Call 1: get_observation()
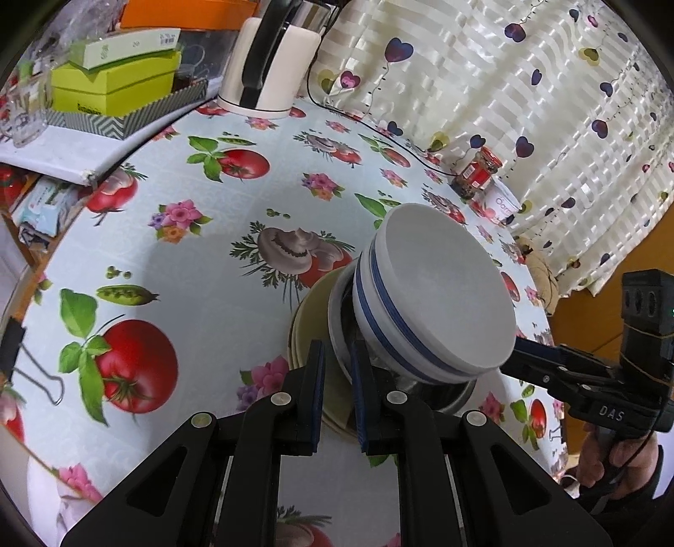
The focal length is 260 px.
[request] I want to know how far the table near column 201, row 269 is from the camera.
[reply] Around 19.1 cm
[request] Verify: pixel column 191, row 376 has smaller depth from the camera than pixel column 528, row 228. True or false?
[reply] True
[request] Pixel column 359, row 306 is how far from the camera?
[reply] Around 12.5 cm
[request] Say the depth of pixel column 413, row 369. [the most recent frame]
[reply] Around 11.7 cm
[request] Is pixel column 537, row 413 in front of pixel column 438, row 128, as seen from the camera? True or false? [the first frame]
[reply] True
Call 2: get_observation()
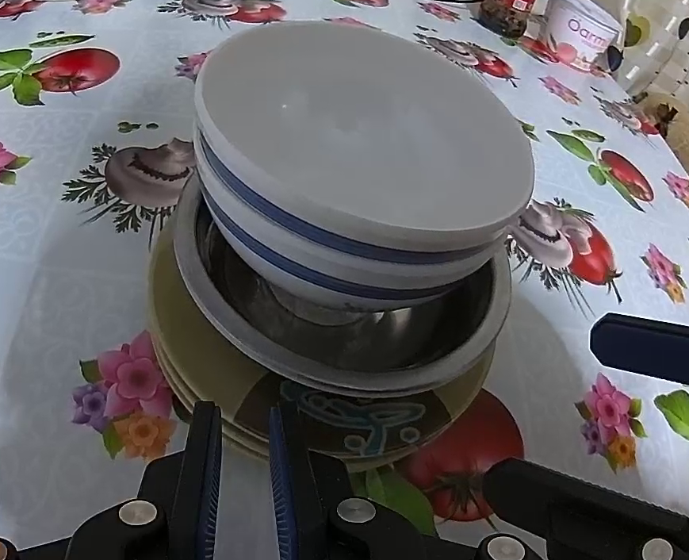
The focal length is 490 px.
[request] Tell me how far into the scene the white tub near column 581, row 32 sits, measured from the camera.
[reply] Around 51.9 cm
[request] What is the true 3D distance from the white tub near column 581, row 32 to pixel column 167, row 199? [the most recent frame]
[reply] Around 56.4 cm
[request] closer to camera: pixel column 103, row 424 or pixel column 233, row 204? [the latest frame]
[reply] Pixel column 233, row 204
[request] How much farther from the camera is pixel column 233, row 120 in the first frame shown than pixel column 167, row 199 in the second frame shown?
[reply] 8.3 cm
